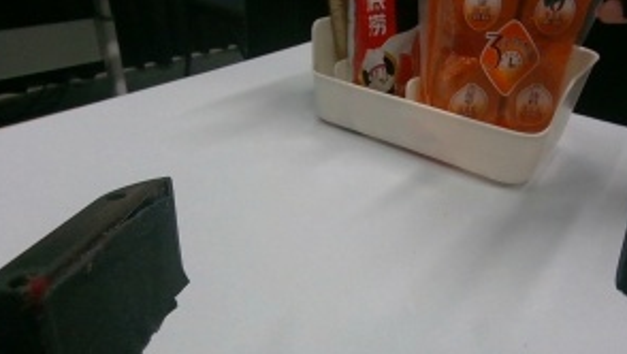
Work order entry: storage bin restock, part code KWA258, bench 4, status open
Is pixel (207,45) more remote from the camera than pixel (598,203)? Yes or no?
yes
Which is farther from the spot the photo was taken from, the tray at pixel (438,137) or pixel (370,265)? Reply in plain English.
Ranking the tray at pixel (438,137) and pixel (370,265) by depth, the farther comes out as the tray at pixel (438,137).
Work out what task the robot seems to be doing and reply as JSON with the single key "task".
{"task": "picking items from or placing items into a container"}
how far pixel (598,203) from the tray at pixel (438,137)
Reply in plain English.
Straight-line distance, pixel (598,203) to the tray at pixel (438,137): 0.5 ft.
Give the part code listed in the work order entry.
The part code listed is KWA258.
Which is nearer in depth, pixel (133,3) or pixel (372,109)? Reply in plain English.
When pixel (133,3) and pixel (372,109) are compared by distance to the camera, the closer is pixel (372,109).
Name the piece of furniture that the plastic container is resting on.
A white table
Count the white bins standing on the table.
One bin
